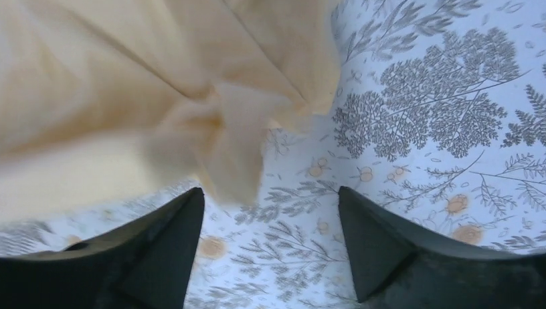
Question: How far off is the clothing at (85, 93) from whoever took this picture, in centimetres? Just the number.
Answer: 25.7

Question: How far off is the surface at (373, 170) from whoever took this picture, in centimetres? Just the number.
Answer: 26.7

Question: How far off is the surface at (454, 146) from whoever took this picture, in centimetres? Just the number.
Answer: 25.6

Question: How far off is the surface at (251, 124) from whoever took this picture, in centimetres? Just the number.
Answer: 25.6

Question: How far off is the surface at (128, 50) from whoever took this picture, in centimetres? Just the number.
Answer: 24.1

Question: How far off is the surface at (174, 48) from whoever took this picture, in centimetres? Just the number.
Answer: 23.9

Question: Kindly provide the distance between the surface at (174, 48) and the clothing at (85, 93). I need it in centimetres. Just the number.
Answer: 9.4

